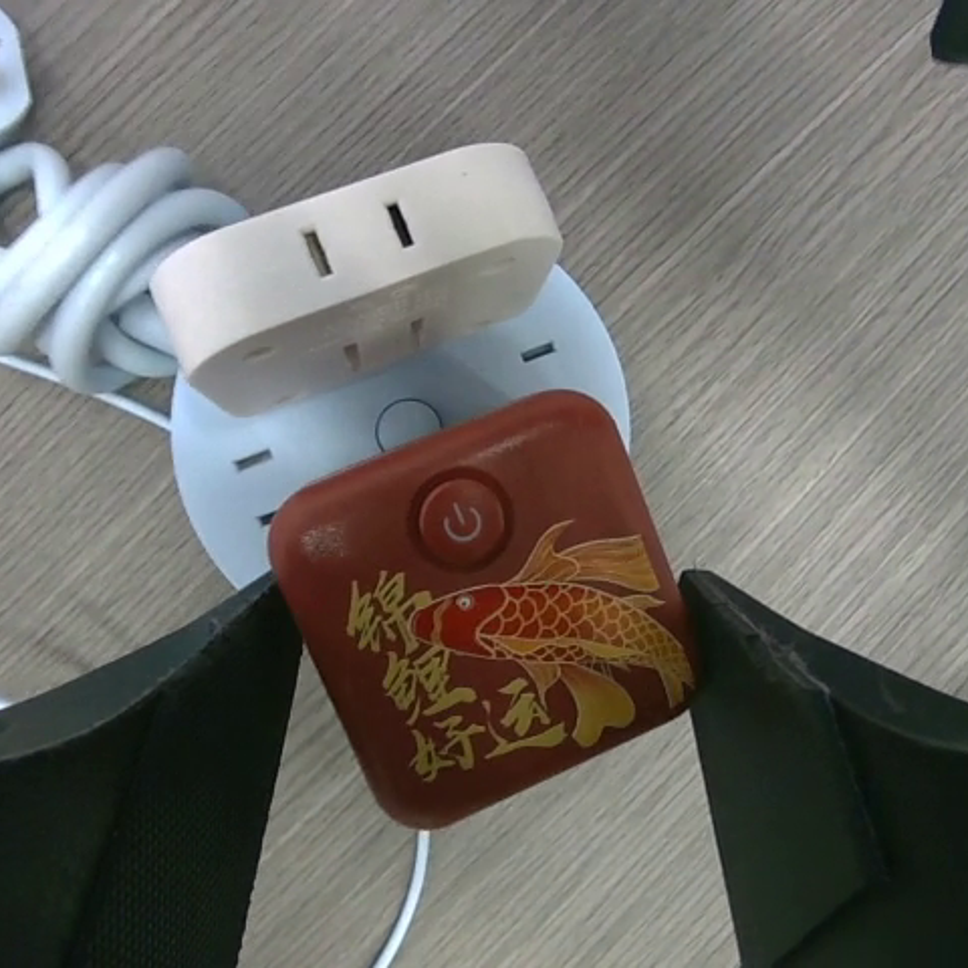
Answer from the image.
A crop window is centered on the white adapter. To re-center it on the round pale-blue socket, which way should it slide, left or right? Right
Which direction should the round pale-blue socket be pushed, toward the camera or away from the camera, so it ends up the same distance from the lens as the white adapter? Toward the camera
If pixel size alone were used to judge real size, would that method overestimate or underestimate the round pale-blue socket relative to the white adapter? Underestimate
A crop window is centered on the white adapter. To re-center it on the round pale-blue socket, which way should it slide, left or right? Right
